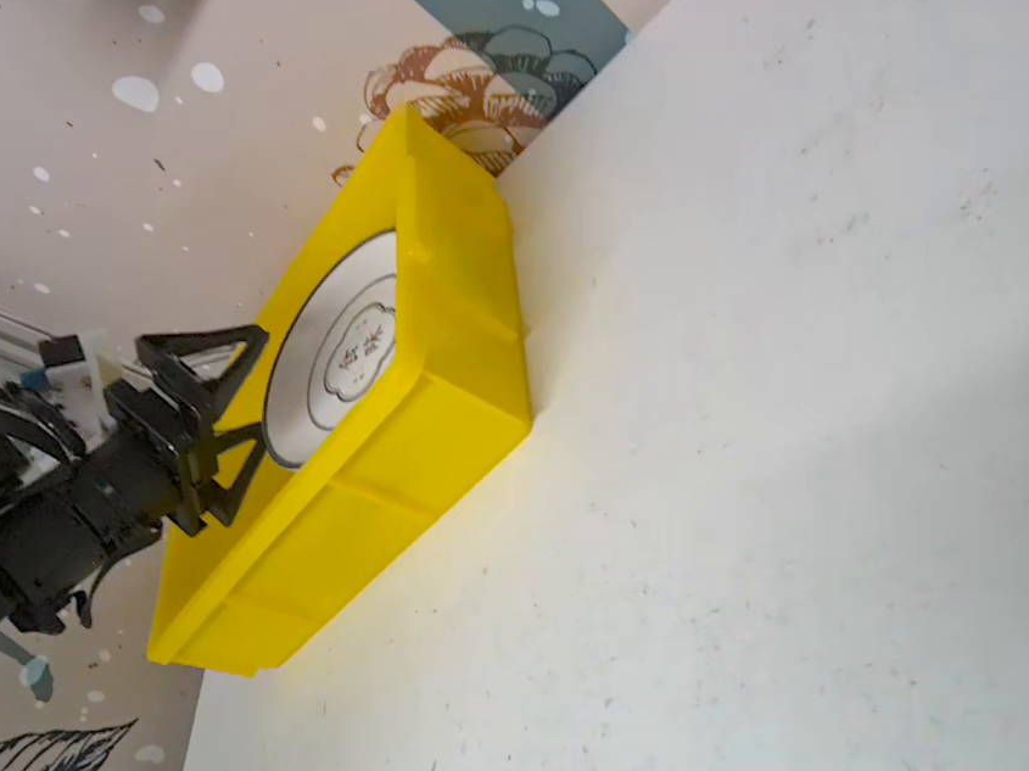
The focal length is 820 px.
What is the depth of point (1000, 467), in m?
0.262
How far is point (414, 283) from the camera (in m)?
0.447
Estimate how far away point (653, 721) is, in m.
0.342
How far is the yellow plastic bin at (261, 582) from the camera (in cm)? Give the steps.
Real span ≈ 39.4 cm
Opposite edges: (199, 667), (504, 206)
Apparent span = √((504 - 199)² + (667 - 206)²) = 553 px
Depth = focal length · real span / apparent span = 820 · 39.4 / 553 = 58.4 cm
